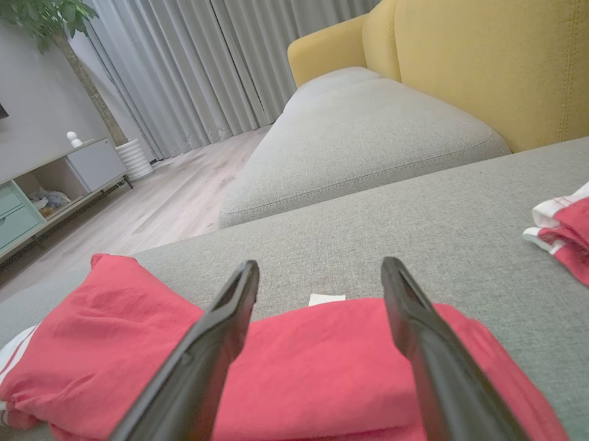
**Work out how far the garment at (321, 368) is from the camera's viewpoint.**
About 14.4 cm.

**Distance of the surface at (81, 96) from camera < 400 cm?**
Yes.

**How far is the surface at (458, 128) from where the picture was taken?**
About 52.6 cm.

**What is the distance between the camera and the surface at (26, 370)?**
About 18.8 cm.

